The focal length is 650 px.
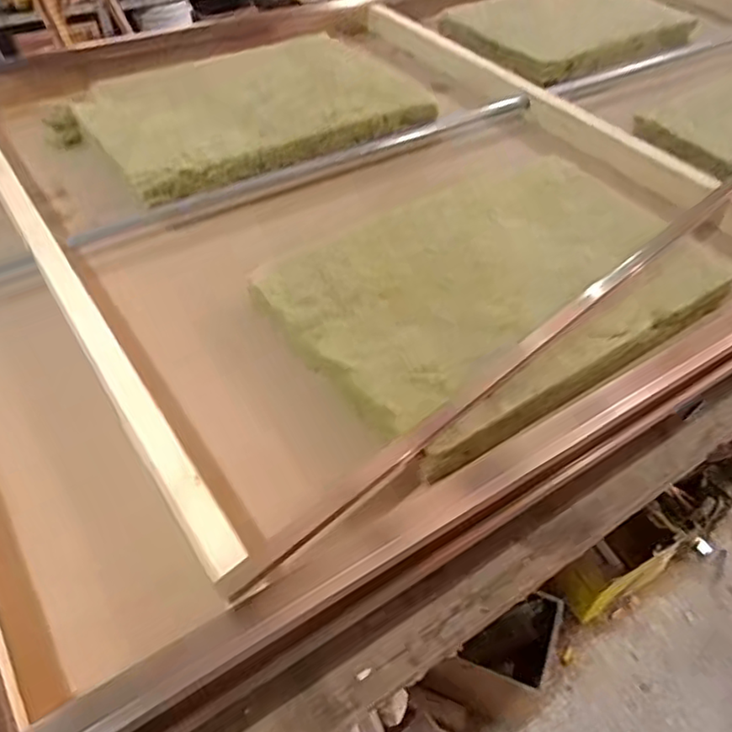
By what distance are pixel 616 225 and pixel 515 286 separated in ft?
0.518

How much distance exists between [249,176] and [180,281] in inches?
8.16

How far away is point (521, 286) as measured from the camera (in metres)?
0.645

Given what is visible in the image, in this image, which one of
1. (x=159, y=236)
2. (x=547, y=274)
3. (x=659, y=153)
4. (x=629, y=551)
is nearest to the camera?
(x=547, y=274)

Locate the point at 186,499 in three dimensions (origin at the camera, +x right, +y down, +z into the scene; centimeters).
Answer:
(-13.3, 9.9, 48.0)

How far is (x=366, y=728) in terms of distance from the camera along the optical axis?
108.7 cm

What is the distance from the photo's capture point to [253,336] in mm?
698

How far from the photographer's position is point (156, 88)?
3.115 feet

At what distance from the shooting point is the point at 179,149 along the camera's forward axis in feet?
2.802

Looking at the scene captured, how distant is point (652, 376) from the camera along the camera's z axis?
67.5 cm

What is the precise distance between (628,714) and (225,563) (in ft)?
3.926

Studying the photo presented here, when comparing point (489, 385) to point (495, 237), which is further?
point (495, 237)

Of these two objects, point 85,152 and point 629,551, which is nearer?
point 85,152

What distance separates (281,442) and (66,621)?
0.209 m

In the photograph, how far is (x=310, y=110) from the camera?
36.78 inches

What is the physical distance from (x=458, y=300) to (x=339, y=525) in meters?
0.255

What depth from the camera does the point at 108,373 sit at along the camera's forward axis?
565mm

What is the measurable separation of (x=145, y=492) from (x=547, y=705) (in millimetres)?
1090

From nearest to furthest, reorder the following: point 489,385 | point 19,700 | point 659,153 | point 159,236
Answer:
1. point 19,700
2. point 489,385
3. point 159,236
4. point 659,153

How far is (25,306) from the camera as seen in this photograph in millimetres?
699

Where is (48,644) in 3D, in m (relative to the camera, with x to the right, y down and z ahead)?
(-0.221, 0.194, 0.452)

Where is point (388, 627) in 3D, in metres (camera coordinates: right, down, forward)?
(0.019, 0.222, 0.541)

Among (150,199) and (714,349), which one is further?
(150,199)
